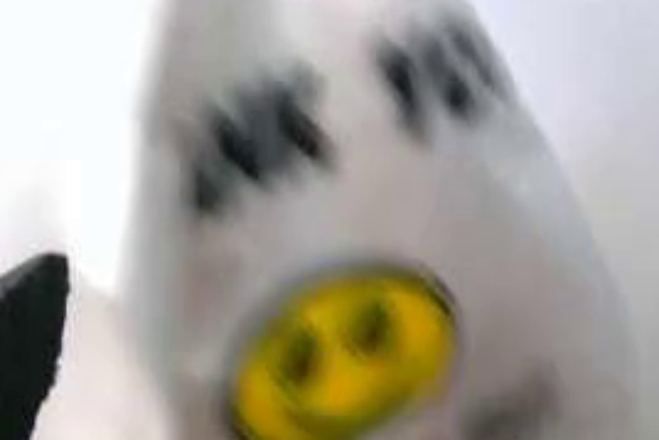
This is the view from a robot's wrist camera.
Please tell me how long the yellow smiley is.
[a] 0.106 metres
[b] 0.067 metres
a

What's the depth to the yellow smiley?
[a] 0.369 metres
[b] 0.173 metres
a

